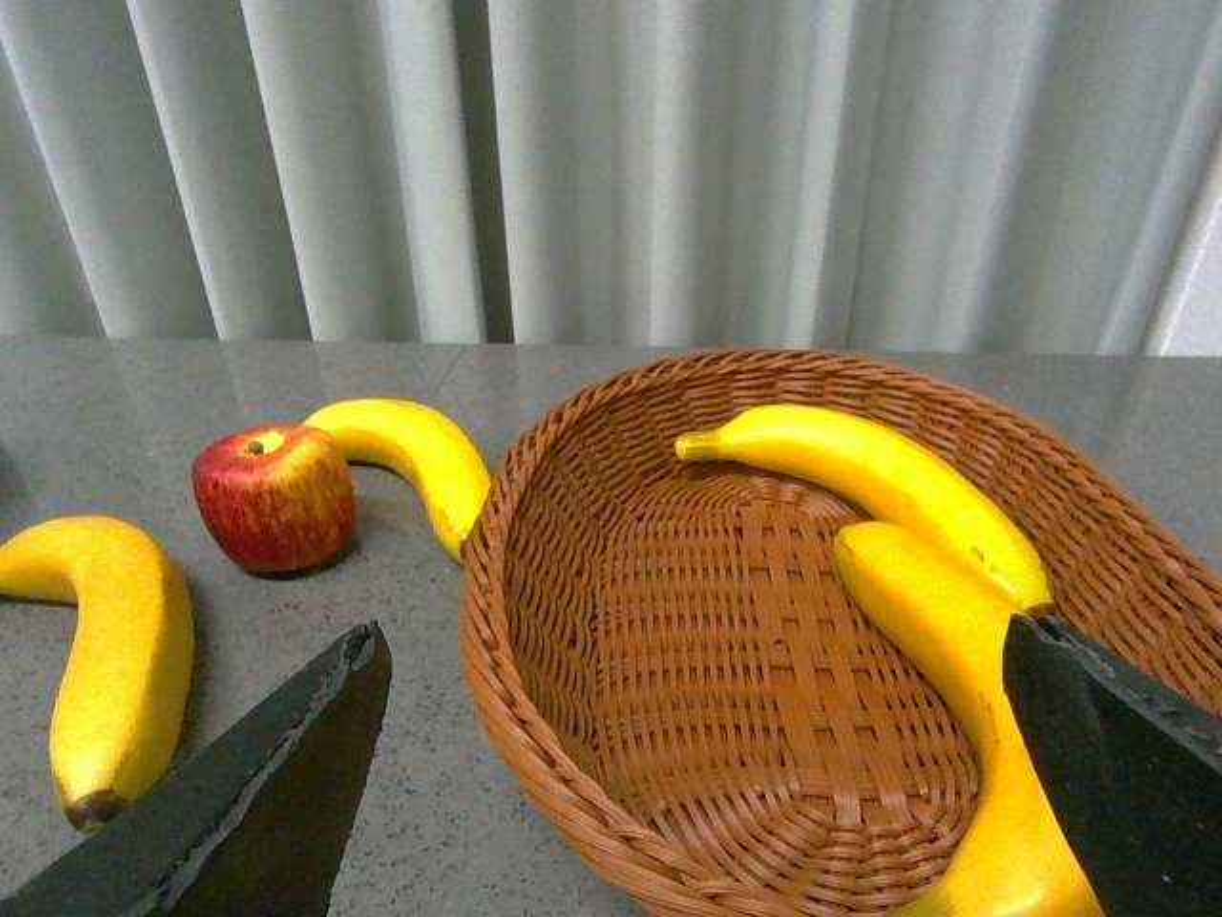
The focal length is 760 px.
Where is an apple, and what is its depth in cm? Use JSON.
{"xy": [273, 486], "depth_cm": 34.6}
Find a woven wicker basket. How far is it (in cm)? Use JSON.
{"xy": [736, 749], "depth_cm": 26.8}
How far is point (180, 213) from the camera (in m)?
0.64
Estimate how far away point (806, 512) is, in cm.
39.8
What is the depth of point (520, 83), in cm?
54.7
